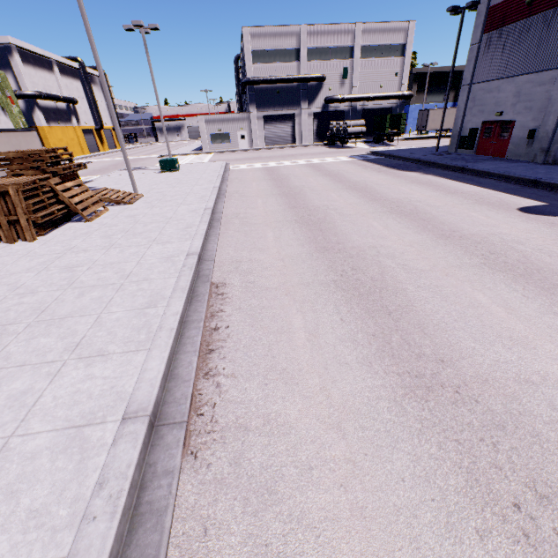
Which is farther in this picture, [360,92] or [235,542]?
[360,92]

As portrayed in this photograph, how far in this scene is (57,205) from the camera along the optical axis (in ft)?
36.4

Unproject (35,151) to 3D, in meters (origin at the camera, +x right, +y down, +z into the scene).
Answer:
(-9.11, -4.79, 10.61)

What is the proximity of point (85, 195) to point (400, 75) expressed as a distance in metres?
50.3

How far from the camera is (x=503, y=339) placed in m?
4.58

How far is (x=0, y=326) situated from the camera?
5.30m

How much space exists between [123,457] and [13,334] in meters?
3.83

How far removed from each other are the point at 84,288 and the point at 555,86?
992 inches

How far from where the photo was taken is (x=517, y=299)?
554 centimetres

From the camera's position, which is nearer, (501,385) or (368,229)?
(501,385)

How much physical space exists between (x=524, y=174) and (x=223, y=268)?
16672 millimetres

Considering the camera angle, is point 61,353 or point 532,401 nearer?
point 532,401

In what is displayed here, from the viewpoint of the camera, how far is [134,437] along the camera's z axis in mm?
3169

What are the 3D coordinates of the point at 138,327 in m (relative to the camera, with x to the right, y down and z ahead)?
(-2.49, 0.86, 5.02)

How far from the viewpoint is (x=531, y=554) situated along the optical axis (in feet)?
7.71

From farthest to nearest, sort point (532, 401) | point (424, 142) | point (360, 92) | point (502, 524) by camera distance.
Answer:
point (360, 92), point (424, 142), point (532, 401), point (502, 524)

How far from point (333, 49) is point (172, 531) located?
176 feet

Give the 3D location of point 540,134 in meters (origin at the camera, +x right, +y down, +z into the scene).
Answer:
(16.05, -8.85, 17.29)

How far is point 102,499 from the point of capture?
2.65m

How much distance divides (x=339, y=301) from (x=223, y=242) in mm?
4858

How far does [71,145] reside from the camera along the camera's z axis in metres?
51.9

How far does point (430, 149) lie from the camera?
27985 mm

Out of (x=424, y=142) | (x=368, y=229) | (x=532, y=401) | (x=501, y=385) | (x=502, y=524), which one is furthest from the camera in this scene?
(x=424, y=142)
